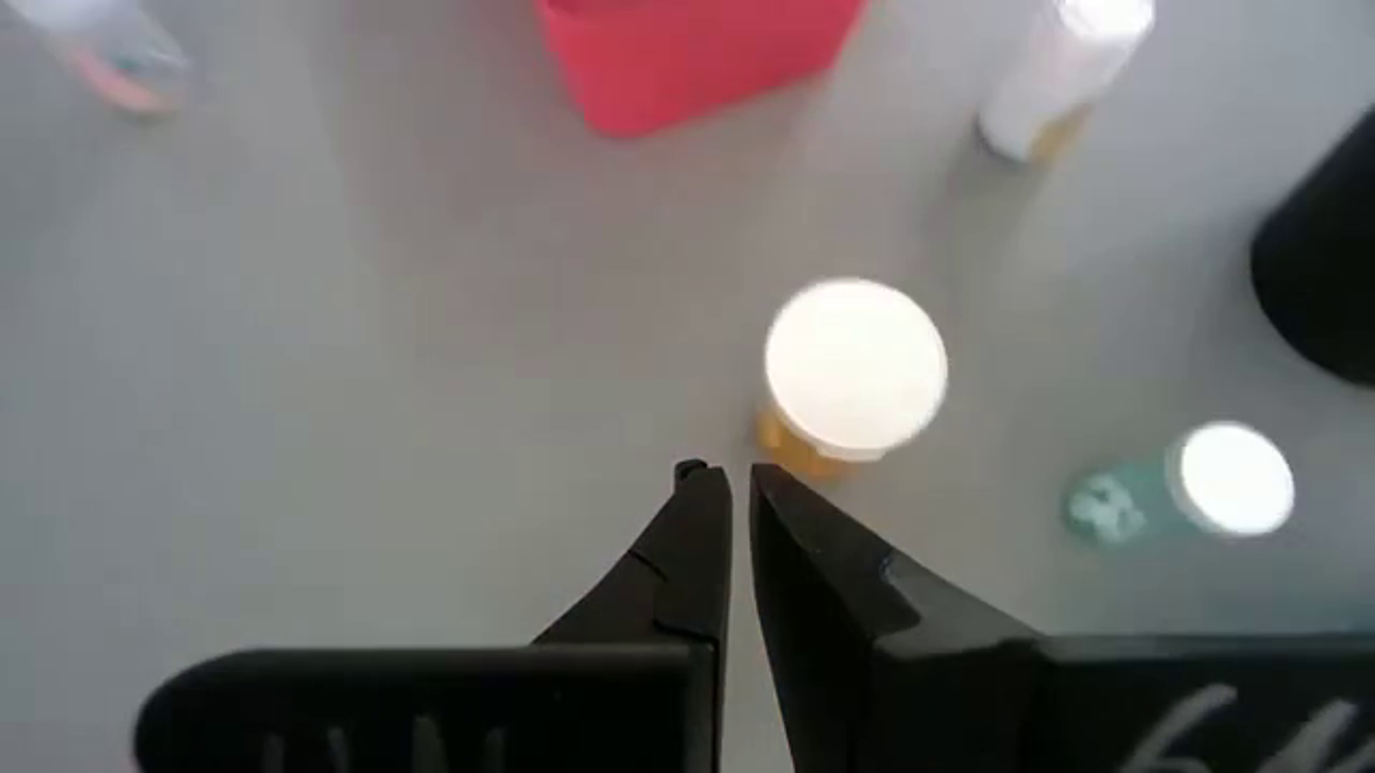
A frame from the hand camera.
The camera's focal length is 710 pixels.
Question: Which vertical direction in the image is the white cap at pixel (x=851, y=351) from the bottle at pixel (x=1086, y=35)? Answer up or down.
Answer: down

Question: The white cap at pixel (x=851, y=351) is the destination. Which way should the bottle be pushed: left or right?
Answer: left

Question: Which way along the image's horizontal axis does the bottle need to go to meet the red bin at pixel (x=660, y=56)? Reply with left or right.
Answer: left

